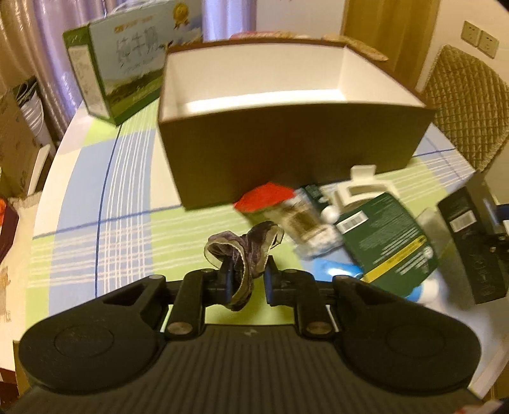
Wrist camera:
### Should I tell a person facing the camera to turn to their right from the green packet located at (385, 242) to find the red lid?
yes

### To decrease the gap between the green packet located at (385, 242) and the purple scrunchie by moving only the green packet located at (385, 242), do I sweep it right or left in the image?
left

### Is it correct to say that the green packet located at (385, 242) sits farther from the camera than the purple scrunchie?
yes

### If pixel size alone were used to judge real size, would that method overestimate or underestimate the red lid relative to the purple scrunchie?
underestimate

